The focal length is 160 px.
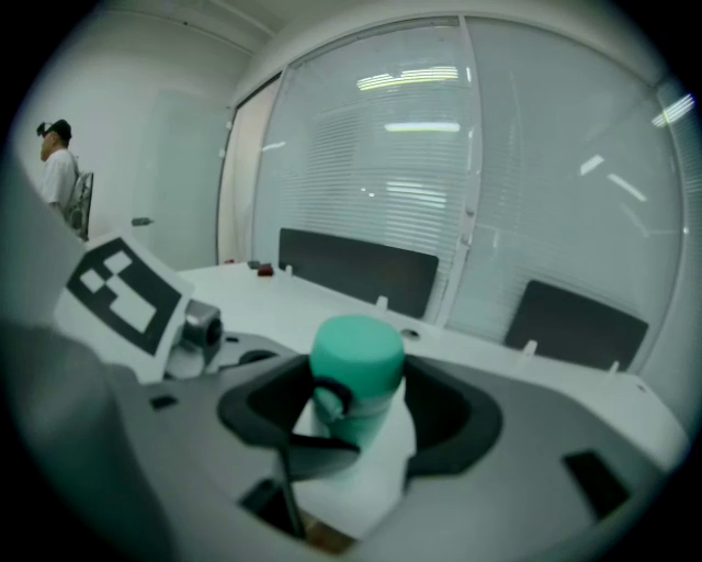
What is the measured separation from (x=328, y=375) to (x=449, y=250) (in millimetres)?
580

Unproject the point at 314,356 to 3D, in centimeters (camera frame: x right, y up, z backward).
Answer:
(-2.2, -4.3, -8.3)

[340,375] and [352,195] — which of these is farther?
[352,195]

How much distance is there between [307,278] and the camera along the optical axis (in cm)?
81.6

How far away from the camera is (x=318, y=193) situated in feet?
2.458

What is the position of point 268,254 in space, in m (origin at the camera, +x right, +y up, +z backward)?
(-0.572, 0.148, -1.016)

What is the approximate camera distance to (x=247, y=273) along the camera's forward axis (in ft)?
2.678

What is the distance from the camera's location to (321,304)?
62.2 centimetres

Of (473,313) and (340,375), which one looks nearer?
(340,375)

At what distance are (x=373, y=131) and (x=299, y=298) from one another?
0.773 m

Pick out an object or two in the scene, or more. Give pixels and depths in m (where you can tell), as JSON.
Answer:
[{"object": "teal lid", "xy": [358, 358], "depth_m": 0.073}, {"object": "person", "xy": [56, 165]}]

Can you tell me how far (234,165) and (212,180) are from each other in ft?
0.981

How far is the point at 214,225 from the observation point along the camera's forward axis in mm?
1509

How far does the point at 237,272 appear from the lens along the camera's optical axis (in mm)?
801

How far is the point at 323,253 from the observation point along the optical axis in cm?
73.8

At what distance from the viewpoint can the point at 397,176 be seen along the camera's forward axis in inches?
22.21

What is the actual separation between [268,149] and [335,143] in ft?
1.985

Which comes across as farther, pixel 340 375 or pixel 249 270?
pixel 249 270
